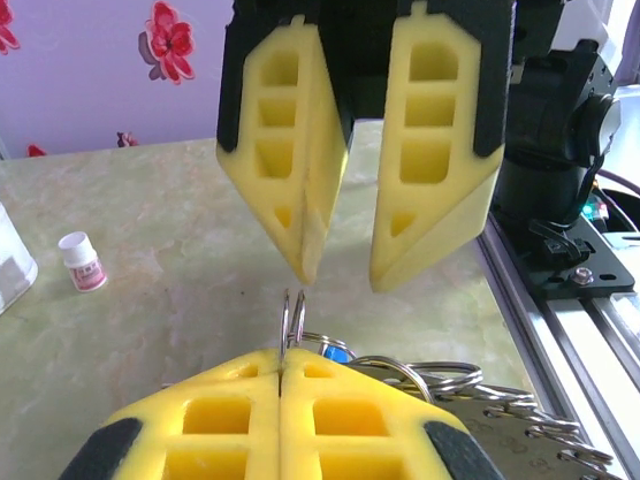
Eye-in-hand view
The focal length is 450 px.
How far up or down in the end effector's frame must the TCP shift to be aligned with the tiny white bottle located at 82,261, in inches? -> 6.6 inches down
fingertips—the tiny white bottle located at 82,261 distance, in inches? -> about 13.9 inches
